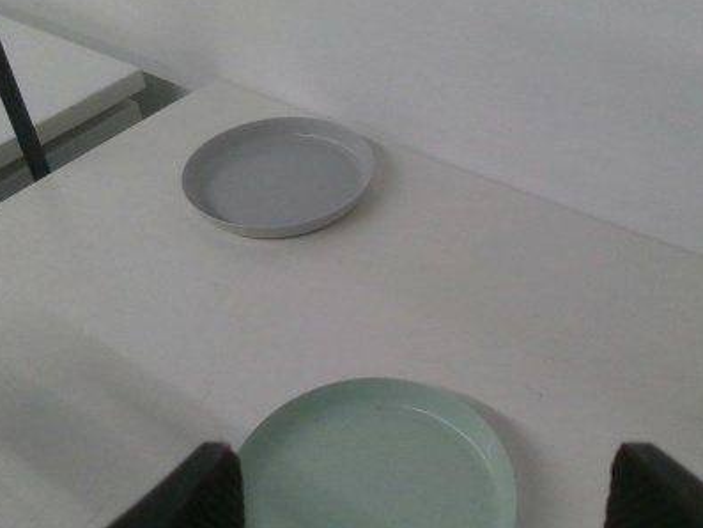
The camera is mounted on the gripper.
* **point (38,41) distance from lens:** 1.052 m
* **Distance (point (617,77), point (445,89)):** 0.169 m
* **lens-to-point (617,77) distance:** 0.620 m
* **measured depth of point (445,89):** 0.738 m
